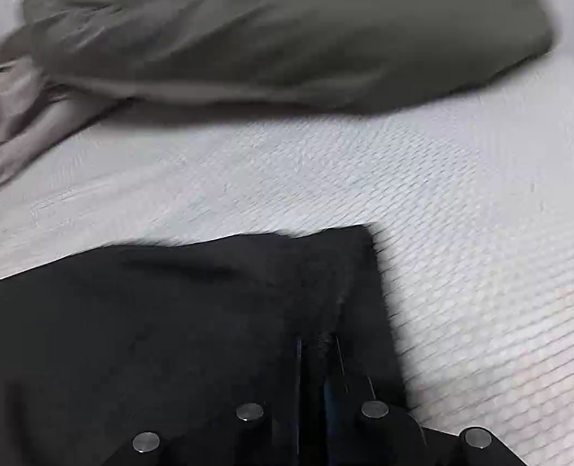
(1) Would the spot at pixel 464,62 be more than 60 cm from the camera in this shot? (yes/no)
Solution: No
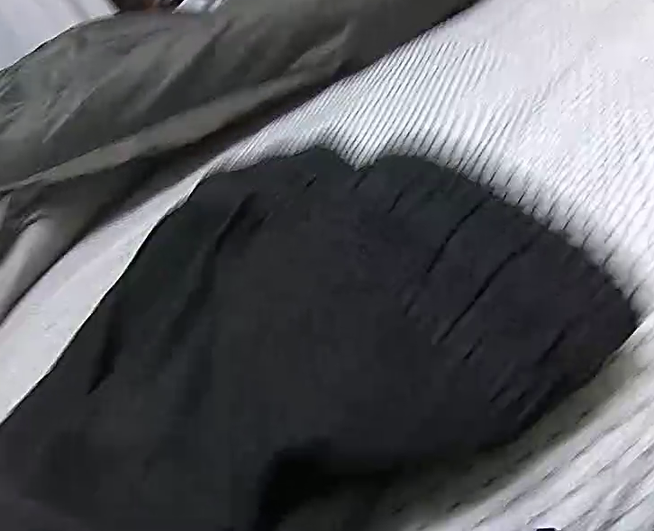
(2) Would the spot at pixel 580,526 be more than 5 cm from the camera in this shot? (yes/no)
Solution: Yes
